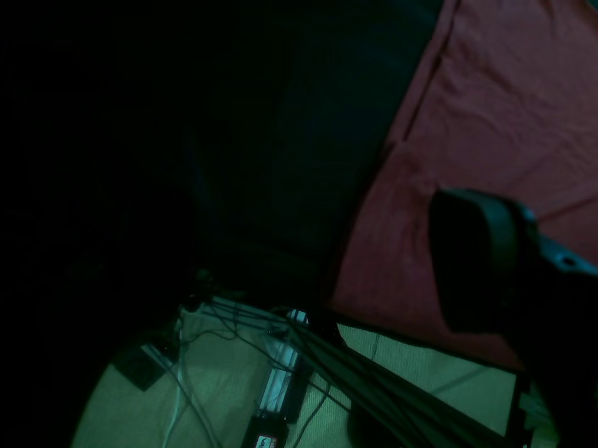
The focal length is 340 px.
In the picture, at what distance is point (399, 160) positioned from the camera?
243mm

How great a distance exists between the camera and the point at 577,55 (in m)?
0.32

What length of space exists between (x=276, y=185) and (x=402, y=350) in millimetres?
1059

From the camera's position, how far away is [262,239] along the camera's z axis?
0.691 ft

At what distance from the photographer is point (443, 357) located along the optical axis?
1151 millimetres

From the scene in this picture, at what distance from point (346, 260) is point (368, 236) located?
0.98 inches

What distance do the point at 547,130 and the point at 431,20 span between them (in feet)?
0.49

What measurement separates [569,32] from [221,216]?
1.251ft

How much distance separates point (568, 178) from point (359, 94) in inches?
8.82

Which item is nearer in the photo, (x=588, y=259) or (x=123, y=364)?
(x=588, y=259)

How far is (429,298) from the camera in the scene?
0.24 metres

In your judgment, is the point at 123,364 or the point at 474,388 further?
the point at 474,388

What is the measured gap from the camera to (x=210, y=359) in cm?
89.3

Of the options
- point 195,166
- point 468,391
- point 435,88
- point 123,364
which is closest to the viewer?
point 195,166

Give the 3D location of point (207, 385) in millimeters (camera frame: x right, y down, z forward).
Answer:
(-236, 418, 884)

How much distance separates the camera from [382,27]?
249 millimetres

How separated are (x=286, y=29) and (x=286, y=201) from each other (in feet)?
0.38

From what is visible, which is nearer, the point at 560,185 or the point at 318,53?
the point at 318,53

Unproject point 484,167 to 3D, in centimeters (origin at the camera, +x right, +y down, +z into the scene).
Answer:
(15.3, -4.7, 27.1)

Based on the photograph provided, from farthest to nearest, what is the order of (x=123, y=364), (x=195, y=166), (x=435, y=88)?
(x=123, y=364)
(x=435, y=88)
(x=195, y=166)

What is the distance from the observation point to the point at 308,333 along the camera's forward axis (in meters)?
0.76

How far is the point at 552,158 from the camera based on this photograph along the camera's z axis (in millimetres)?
296

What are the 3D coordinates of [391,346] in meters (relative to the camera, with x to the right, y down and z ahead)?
(0.306, 0.406, 1.097)
